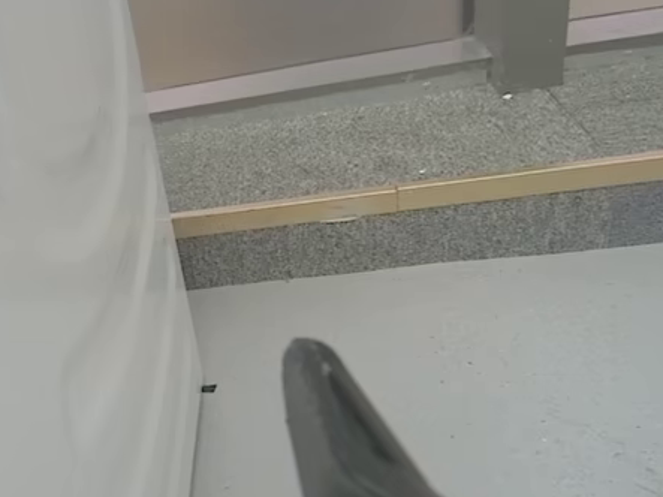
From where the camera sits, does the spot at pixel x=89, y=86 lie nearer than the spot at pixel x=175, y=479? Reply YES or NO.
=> YES
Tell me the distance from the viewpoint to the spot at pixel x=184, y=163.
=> 106.5 cm
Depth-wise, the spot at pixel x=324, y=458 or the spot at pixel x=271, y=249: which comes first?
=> the spot at pixel x=324, y=458
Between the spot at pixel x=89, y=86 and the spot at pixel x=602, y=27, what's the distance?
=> 94.0 cm
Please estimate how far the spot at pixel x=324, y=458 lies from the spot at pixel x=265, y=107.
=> 113.9 cm
